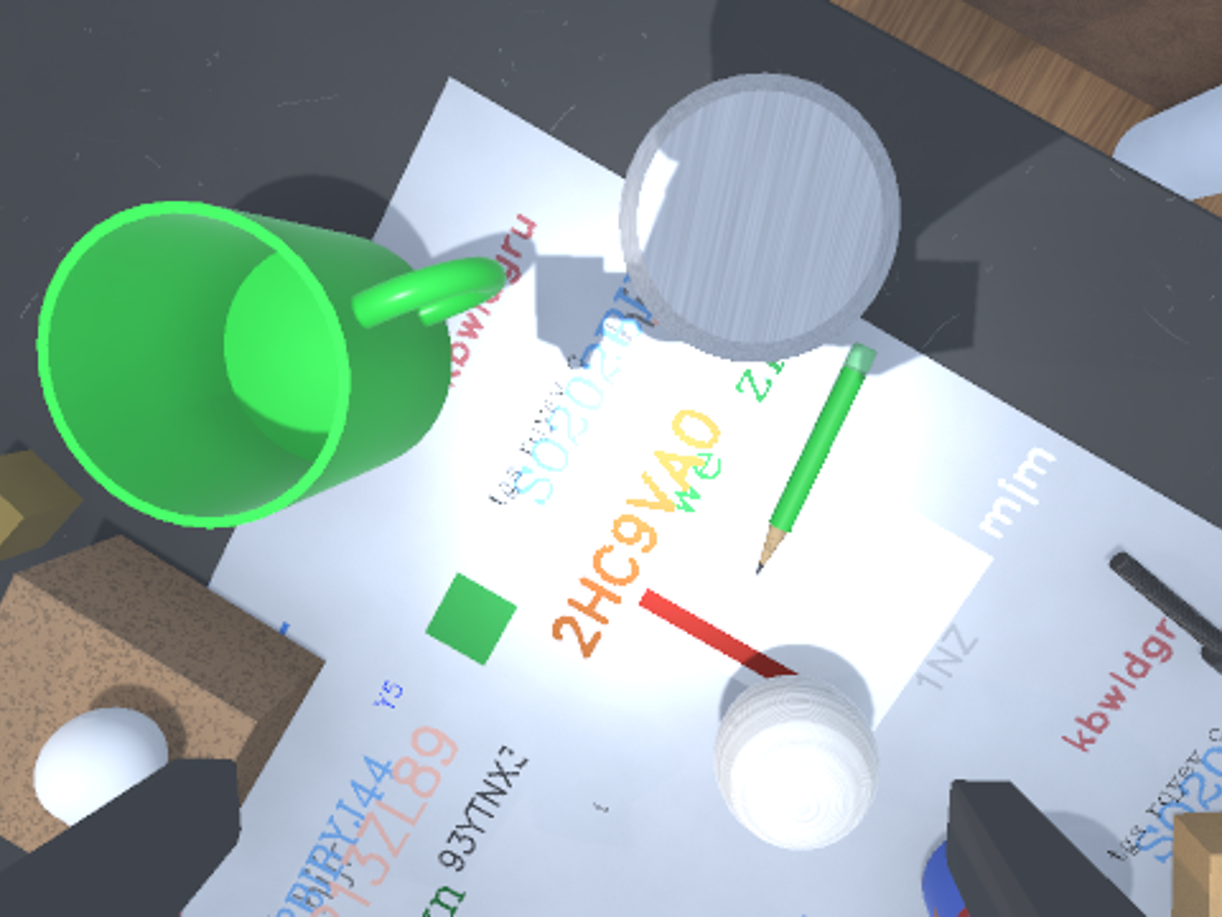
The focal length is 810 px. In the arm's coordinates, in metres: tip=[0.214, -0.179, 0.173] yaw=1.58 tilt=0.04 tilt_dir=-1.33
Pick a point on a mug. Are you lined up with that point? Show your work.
Mug: at (243, 357)
Where the gripper would land: (682, 461)
Offset right in the picture ≈ -0.161 m
Offset up in the picture ≈ 0.035 m
Picture right, in the arm's axes = (cos(yaw), sin(yaw)) = (cos(1.58), sin(1.58)) = (-0.009, 1.000)
Picture up, in the arm's axes = (-sin(yaw), cos(yaw)) = (-1.000, -0.009)
Move = offset right × picture right + offset up × picture up = -0.161 × (-0.009, 1.000) + 0.035 × (-1.000, -0.009) = (-0.034, -0.161) m
Target = tip + move = (0.214, -0.179) + (-0.034, -0.161) = (0.180, -0.340) m
Distance to move = √((-0.034)² + (-0.161)²) = 0.165 m
Lined up (within 0.02 m)? 0.165 ≥ 0.02, so no
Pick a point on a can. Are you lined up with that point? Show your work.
Can: at (759, 217)
Where the gripper would land: (682, 461)
Offset right in the picture ≈ 0.020 m
Offset up in the picture ≈ 0.070 m
Picture right, in the arm's axes = (cos(yaw), sin(yaw)) = (cos(1.58), sin(1.58)) = (-0.009, 1.000)
Picture up, in the arm's axes = (-sin(yaw), cos(yaw)) = (-1.000, -0.009)
Move = offset right × picture right + offset up × picture up = 0.020 × (-0.009, 1.000) + 0.070 × (-1.000, -0.009) = (-0.070, 0.019) m
Target = tip + move = (0.214, -0.179) + (-0.070, 0.019) = (0.144, -0.160) m
Distance to move = √((-0.070)² + 0.019²) = 0.073 m
Lined up (within 0.02 m)? 0.073 ≥ 0.02, so no
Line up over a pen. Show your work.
Pen: at (818, 449)
Where the gripper would land: (682, 461)
Offset right in the picture ≈ 0.048 m
Offset up in the picture ≈ 0.007 m
Picture right, in the arm's axes = (cos(yaw), sin(yaw)) = (cos(1.58), sin(1.58)) = (-0.009, 1.000)
Picture up, in the arm's axes = (-sin(yaw), cos(yaw)) = (-1.000, -0.009)
Move = offset right × picture right + offset up × picture up = 0.048 × (-0.009, 1.000) + 0.007 × (-1.000, -0.009) = (-0.007, 0.048) m
Target = tip + move = (0.214, -0.179) + (-0.007, 0.048) = (0.207, -0.131) m
Distance to move = √((-0.007)² + 0.048²) = 0.049 m
Lined up before the move (within 0.02 m)? 0.049 ≥ 0.02, so no
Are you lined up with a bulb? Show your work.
Bulb: at (98, 760)
Where the gripper would land: (682, 461)
Offset right in the picture ≈ -0.171 m
Offset up in the picture ≈ -0.081 m
Picture right, in the arm's axes = (cos(yaw), sin(yaw)) = (cos(1.58), sin(1.58)) = (-0.009, 1.000)
Picture up, in the arm's axes = (-sin(yaw), cos(yaw)) = (-1.000, -0.009)
Move = offset right × picture right + offset up × picture up = -0.171 × (-0.009, 1.000) + (-0.081) × (-1.000, -0.009) = (0.083, -0.170) m
Target = tip + move = (0.214, -0.179) + (0.083, -0.170) = (0.297, -0.349) m
Distance to move = √(0.083² + (-0.170)²) = 0.189 m
Lined up (within 0.02 m)? 0.189 ≥ 0.02, so no
